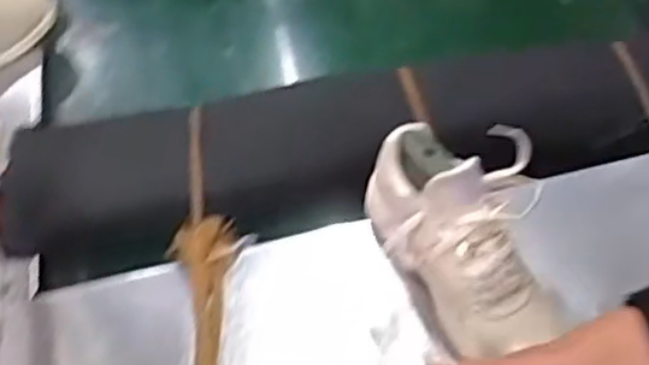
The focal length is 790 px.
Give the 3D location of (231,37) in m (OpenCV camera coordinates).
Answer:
(-0.123, -0.194, 1.057)

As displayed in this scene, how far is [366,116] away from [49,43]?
0.459 meters

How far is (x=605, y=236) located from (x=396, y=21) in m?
0.428

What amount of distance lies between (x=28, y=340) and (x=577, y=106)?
600mm

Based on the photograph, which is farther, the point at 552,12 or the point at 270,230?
the point at 552,12

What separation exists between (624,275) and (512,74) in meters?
0.246

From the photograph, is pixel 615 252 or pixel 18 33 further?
pixel 18 33

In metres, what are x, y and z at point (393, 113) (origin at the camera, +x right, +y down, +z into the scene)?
(0.077, -0.077, 0.871)

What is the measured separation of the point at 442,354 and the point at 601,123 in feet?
1.009

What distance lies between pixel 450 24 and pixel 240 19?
0.284 metres

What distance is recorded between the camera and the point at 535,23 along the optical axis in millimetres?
1038

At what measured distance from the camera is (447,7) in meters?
1.048

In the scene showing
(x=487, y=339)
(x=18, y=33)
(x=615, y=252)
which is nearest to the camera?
(x=487, y=339)

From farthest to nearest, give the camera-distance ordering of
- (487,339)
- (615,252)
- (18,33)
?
(18,33), (615,252), (487,339)

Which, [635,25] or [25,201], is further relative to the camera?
[635,25]

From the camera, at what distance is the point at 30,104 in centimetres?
96.1

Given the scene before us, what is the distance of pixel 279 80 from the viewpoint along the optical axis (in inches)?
42.07

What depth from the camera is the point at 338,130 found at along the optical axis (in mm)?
875

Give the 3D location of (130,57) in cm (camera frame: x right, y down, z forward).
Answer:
(-25.3, -16.6, 105.4)

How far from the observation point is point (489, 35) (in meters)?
1.046

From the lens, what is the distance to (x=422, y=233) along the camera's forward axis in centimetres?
71.3

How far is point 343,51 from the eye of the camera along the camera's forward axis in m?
1.062

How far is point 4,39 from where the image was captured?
0.979 meters
